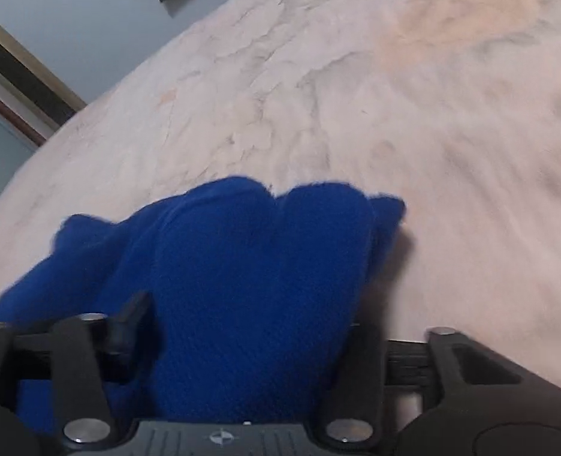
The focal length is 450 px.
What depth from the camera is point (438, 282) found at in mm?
134

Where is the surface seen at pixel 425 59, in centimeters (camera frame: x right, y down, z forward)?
(7.2, -8.0, 19.9)

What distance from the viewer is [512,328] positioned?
11.0 centimetres

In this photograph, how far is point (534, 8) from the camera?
16.4 cm

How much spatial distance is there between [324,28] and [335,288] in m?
0.240

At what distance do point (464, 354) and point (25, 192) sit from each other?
27.05 inches

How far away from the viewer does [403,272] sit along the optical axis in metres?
0.145

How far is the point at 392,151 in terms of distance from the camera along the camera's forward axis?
181 mm

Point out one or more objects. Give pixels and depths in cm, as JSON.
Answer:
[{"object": "gold tower fan", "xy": [4, 57], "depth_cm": 106.4}]

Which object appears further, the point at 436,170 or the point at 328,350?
the point at 436,170

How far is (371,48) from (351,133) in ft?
0.220

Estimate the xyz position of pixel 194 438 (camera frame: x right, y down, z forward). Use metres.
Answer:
(-0.011, 0.030, 0.058)

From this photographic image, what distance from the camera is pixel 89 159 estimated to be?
47.3cm

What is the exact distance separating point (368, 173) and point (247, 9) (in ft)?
1.136

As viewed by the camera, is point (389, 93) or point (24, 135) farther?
point (24, 135)

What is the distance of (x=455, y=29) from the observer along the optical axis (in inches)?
7.71

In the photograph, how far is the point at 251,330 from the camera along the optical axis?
0.105 metres

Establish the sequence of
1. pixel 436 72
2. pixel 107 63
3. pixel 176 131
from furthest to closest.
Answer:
1. pixel 107 63
2. pixel 176 131
3. pixel 436 72
